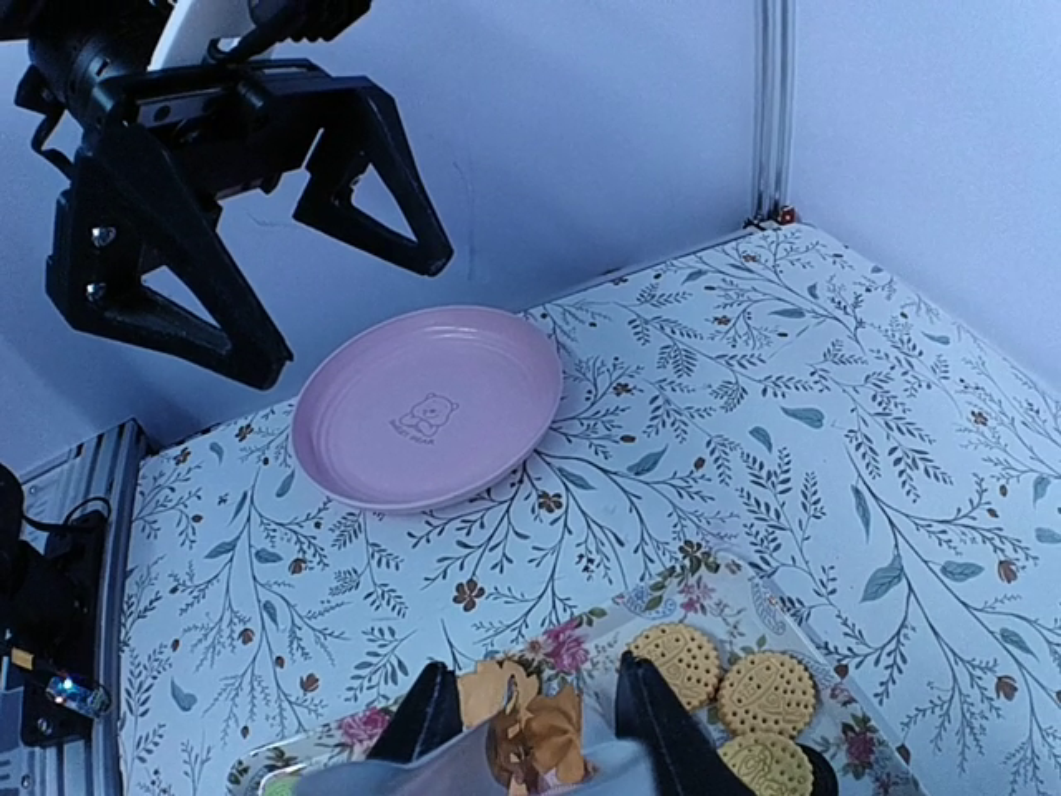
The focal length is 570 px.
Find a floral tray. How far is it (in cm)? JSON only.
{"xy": [717, 596], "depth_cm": 27.3}
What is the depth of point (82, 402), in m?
0.432
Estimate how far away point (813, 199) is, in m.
0.546
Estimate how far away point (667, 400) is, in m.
0.385
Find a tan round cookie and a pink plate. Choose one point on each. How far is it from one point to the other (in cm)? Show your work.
Tan round cookie: pixel (683, 654), depth ≈ 24.3 cm
Pink plate: pixel (436, 398), depth ≈ 41.1 cm
Difference across the image ≈ 18.6 cm
Depth difference = 41.1 - 24.3 = 16.8 cm
Distance = √(difference across the image² + depth difference²) = √(18.6² + 16.8²) = 25.1 cm
